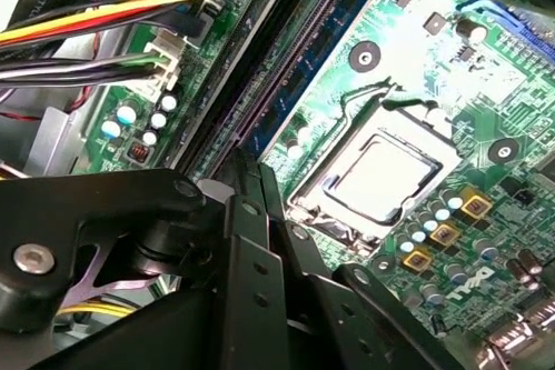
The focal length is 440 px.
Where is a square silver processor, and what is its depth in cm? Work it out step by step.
Position in the image: (395, 156)
Edge pixels: (323, 233), (436, 109)
Size in pixels = √((436 - 323)² + (233 - 109)²) = 168 px
Actual size ≈ 7.3 cm
Depth = focal length · actual size / size in pixels = 440 · 7.3 / 168 = 19.1 cm
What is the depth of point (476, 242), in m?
0.210
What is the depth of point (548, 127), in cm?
17.8
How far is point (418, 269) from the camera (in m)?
0.214
